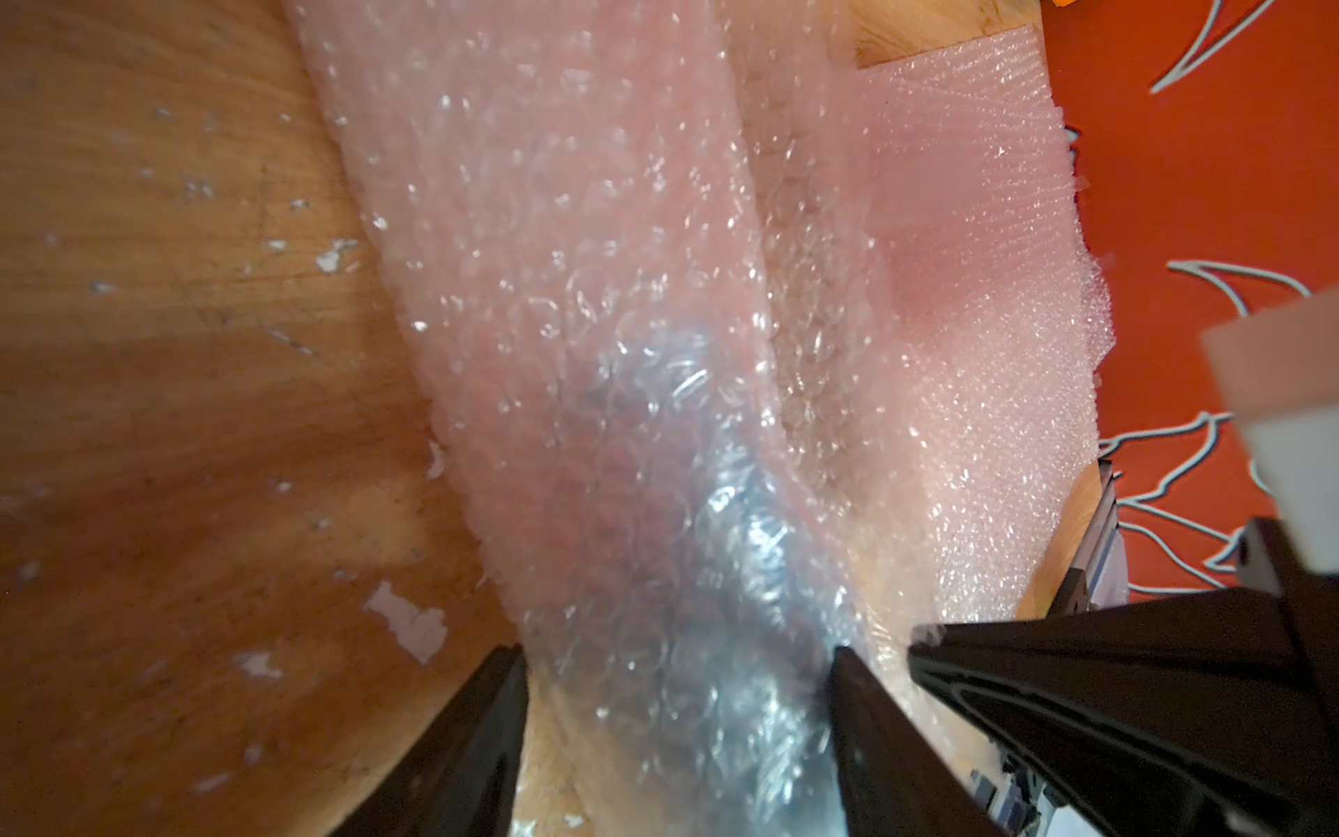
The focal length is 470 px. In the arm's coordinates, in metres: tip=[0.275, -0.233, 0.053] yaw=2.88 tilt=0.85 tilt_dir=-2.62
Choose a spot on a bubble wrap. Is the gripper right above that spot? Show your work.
Bubble wrap: pixel (1001, 291)
Going straight down, the gripper lands at: (594, 622)
Error right in the image ≈ 0.290 m
Error up in the image ≈ 0.138 m
Image right, in the arm's axes = (cos(yaw), sin(yaw)) = (cos(2.88), sin(2.88)) = (-0.966, 0.259)
Image up, in the arm's axes = (-sin(yaw), cos(yaw)) = (-0.259, -0.966)
Move = error right × image right + error up × image up = 0.290 × (-0.966, 0.259) + 0.138 × (-0.259, -0.966) = (-0.316, -0.058) m
New position = tip + move = (0.275, -0.233) + (-0.316, -0.058) = (-0.041, -0.291) m
Distance to move = √((-0.316)² + (-0.058)²) = 0.321 m
Lined up (within 0.02 m)? 0.321 ≥ 0.02, so no
